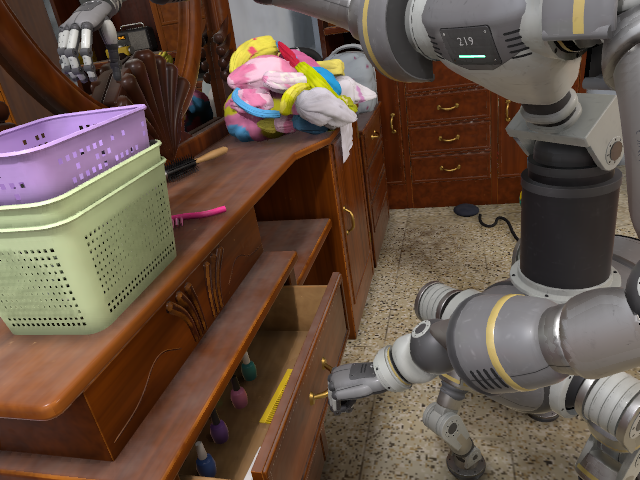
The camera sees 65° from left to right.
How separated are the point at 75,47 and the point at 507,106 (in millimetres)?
2263

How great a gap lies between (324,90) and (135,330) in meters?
1.015

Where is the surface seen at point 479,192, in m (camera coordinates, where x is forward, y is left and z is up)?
(2.791, -0.895, 0.266)

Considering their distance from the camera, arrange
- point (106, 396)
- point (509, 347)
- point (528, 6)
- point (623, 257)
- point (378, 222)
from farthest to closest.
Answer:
point (378, 222) > point (623, 257) > point (106, 396) > point (528, 6) > point (509, 347)

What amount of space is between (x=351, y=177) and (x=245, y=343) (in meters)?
1.112

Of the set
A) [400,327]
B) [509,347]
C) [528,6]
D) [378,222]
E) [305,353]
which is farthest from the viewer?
[378,222]

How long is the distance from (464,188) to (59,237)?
2.493 metres

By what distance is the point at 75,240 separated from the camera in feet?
1.994

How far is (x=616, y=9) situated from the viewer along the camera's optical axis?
487 mm

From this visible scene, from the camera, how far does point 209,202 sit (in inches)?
43.43

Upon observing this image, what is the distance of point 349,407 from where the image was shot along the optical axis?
719mm

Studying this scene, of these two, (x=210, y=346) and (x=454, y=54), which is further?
(x=210, y=346)

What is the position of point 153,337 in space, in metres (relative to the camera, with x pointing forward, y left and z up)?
(0.741, 0.248, -0.145)

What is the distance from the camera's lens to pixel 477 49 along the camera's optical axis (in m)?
0.675

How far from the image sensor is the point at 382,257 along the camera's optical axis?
242.2 centimetres

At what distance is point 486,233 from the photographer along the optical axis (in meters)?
2.491

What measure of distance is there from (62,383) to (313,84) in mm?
1230

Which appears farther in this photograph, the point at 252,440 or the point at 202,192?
the point at 202,192

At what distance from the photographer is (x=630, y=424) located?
75.2 centimetres

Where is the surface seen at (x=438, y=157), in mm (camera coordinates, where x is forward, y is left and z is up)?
(2748, -654, 456)

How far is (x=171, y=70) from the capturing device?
1362 millimetres

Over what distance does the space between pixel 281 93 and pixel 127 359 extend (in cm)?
103.9

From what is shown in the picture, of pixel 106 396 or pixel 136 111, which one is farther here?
pixel 136 111
